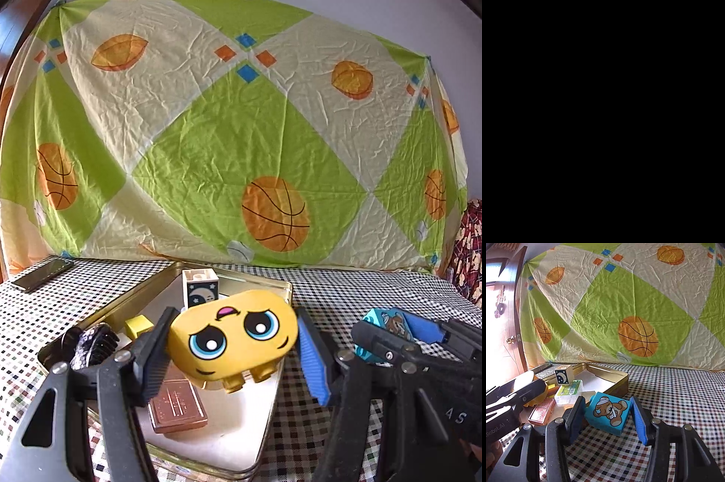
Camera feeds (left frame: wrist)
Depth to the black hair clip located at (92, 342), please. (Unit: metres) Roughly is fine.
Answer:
Somewhere near 0.15m.
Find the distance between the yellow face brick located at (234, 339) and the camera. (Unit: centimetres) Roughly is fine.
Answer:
Estimated at 9cm.
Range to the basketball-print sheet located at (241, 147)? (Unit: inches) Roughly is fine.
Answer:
Approximately 17in.
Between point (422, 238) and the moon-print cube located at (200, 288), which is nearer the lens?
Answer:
Should be the moon-print cube located at (200, 288).
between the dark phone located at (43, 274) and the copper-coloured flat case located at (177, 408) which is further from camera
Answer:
The dark phone is deeper.
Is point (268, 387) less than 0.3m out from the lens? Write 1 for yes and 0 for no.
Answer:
1
